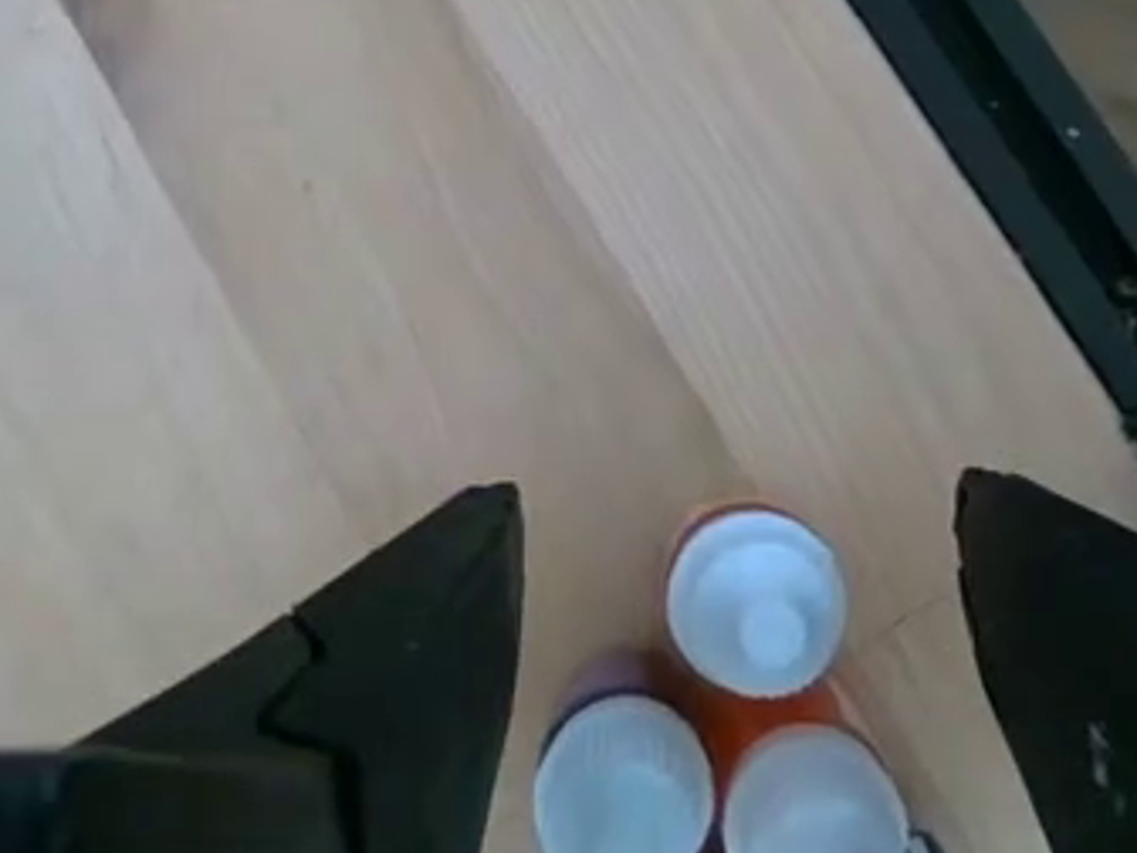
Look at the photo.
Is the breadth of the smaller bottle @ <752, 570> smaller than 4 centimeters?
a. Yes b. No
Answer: a
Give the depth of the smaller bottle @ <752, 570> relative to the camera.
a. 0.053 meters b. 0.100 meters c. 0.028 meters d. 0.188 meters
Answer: b
